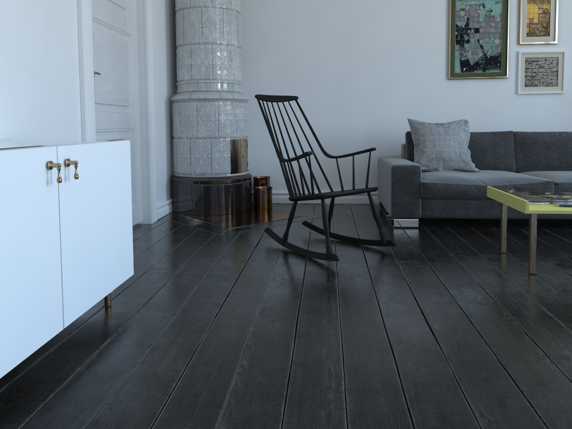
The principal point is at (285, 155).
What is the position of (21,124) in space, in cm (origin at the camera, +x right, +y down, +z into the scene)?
(-125, -15, 232)

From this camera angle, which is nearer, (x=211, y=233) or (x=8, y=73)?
(x=8, y=73)

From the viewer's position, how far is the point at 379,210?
14.8 feet

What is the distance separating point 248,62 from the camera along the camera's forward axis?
4903 mm

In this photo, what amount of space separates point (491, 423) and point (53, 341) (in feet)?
4.92

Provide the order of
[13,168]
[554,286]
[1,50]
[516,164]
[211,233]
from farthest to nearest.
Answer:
[516,164] > [211,233] > [554,286] > [1,50] > [13,168]

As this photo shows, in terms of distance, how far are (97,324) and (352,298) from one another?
110cm

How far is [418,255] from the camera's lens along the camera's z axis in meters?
2.97

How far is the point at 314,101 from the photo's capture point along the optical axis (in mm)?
4873

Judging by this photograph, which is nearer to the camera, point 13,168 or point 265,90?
point 13,168

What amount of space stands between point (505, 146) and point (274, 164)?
2148mm

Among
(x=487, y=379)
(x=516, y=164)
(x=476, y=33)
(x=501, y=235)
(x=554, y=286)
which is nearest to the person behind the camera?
(x=487, y=379)

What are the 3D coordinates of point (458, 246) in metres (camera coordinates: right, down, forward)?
(1.12, 0.58, 3.19)

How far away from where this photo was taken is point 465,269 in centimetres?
268

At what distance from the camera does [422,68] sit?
4.77m

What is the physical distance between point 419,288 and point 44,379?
5.36 ft

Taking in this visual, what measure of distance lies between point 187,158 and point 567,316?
316 centimetres

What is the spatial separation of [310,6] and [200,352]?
380cm

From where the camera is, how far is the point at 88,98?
292 centimetres

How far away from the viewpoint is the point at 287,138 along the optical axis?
4.92 m

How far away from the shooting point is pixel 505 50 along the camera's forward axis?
15.4 ft

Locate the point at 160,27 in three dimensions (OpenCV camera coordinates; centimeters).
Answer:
(-109, -111, 426)

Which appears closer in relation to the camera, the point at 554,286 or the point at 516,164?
the point at 554,286
